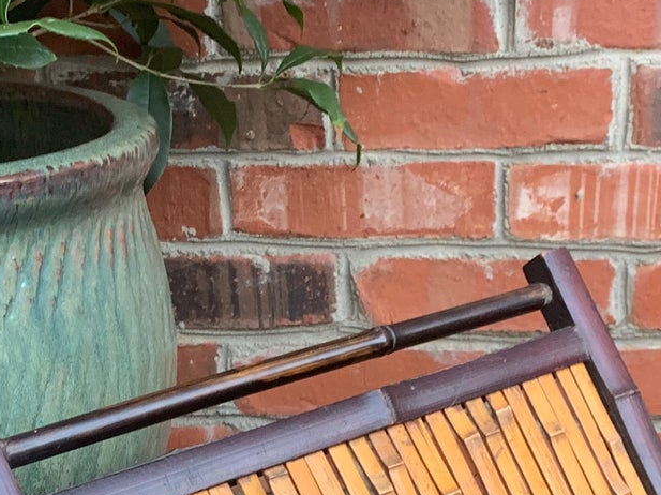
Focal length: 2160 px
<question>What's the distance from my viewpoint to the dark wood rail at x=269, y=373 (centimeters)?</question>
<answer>Roughly 125.3cm.</answer>
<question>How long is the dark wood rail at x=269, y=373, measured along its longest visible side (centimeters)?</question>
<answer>Roughly 32.9cm.</answer>
